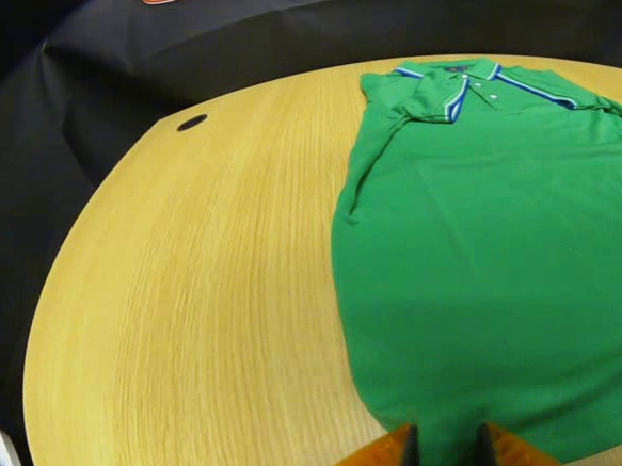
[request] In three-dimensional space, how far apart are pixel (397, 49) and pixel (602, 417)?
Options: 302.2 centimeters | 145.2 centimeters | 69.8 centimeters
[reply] 69.8 centimeters
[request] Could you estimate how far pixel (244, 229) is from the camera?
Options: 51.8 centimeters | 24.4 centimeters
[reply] 24.4 centimeters
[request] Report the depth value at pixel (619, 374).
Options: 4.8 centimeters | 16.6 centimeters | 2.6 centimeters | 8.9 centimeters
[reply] 8.9 centimeters
